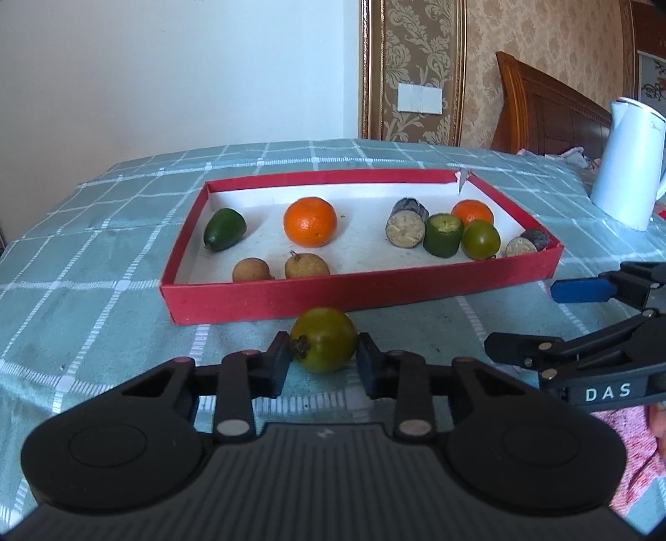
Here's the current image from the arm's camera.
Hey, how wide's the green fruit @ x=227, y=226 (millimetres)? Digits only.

30

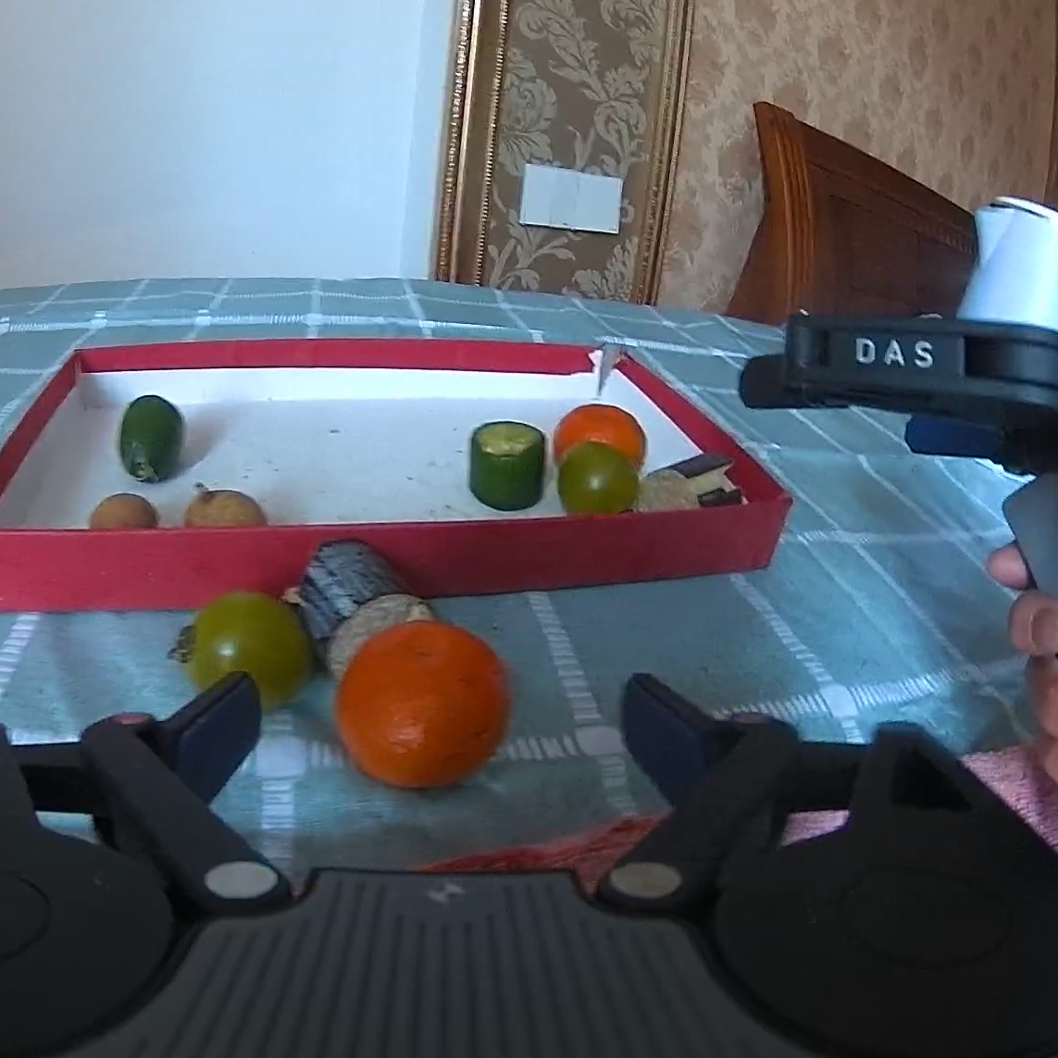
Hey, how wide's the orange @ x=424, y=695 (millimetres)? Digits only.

41

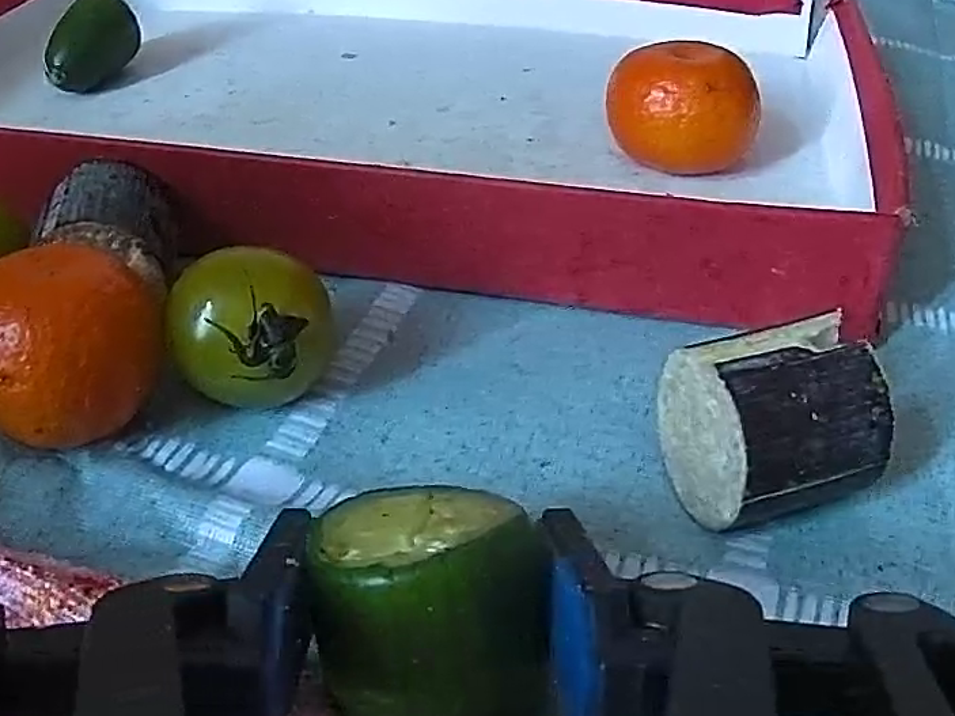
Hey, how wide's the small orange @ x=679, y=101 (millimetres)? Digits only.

43

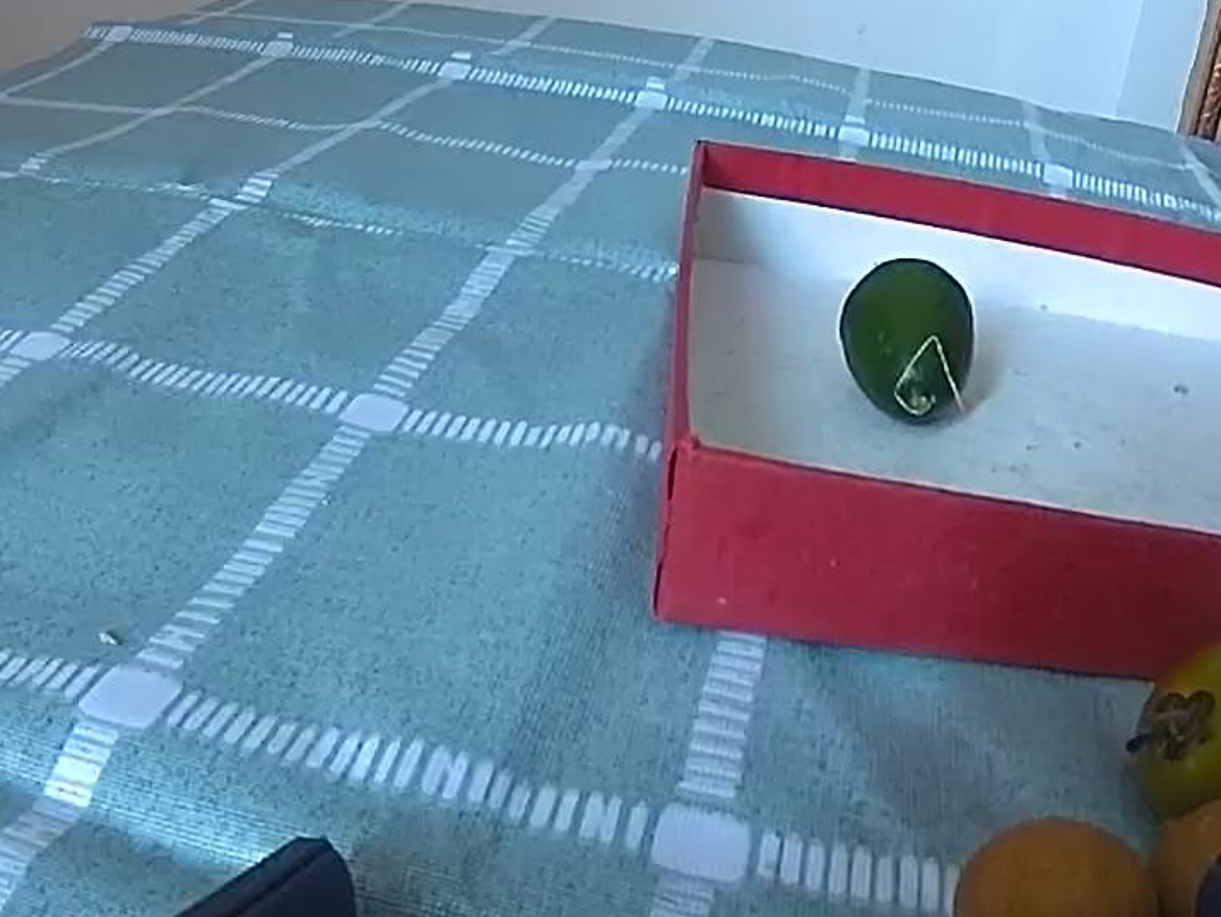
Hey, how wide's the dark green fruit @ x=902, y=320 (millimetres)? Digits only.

30

